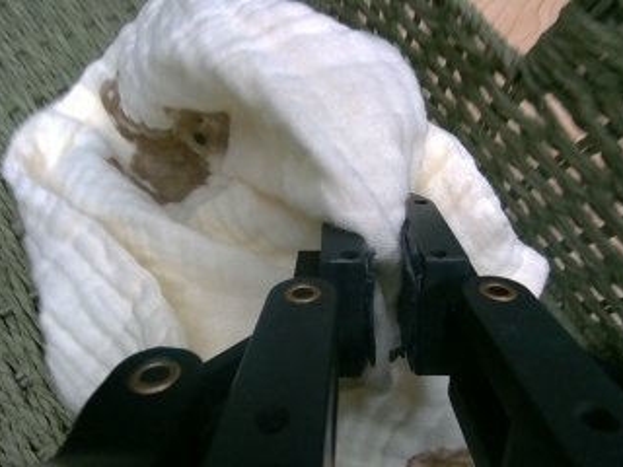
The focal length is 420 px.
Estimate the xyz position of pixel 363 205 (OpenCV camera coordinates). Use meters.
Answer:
(0.012, -0.006, 0.095)

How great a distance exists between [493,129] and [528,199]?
1.21 inches

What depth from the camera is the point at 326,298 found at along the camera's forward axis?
74 mm

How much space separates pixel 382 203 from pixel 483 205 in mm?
44

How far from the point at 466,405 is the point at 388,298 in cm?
3.1

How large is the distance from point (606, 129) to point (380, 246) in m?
0.08

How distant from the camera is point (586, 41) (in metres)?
0.10

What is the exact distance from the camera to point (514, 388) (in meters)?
0.05

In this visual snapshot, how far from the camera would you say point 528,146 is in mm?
142

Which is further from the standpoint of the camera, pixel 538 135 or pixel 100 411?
pixel 538 135

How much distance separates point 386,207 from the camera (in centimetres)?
9.7

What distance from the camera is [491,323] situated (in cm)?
6.4

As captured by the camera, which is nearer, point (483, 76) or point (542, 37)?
point (542, 37)

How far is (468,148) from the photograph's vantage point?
17.0 centimetres

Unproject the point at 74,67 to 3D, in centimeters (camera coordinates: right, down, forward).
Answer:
(-10.4, -7.4, 19.5)

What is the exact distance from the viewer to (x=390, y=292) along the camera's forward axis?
0.10 metres

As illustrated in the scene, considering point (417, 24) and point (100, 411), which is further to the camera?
point (417, 24)
